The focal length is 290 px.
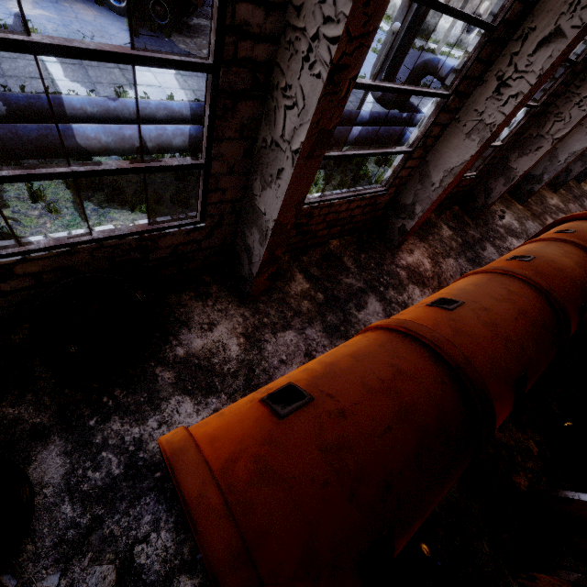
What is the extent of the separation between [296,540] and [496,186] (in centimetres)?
1125

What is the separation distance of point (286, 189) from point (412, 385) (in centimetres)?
268

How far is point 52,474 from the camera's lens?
3529 millimetres

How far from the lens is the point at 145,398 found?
4250 mm

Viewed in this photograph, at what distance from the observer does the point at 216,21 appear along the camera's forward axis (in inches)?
103

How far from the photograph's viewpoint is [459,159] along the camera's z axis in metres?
6.05

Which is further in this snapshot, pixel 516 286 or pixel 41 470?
pixel 516 286

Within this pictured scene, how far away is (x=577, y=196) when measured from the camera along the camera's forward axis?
16.0 meters

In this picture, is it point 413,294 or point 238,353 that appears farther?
point 413,294

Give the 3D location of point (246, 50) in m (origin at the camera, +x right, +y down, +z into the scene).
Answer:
(-0.47, -2.39, 2.89)

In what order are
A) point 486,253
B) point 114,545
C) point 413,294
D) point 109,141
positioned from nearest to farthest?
1. point 114,545
2. point 109,141
3. point 413,294
4. point 486,253

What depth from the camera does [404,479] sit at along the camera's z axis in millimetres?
2596

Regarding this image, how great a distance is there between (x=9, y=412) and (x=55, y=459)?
834 millimetres

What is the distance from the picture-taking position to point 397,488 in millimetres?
2537

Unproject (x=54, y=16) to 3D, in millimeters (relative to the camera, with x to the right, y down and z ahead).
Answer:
(-8255, -9554, 10141)

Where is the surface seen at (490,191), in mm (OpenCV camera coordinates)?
(6520, -3389, 9727)

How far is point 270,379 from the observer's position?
4930 mm

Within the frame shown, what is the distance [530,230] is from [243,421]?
13.5m

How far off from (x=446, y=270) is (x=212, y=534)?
27.8 ft

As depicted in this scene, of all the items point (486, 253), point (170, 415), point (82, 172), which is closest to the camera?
point (82, 172)

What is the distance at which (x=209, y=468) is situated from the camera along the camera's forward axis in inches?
87.5

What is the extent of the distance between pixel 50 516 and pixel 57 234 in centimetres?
329

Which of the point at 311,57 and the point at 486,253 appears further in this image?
the point at 486,253
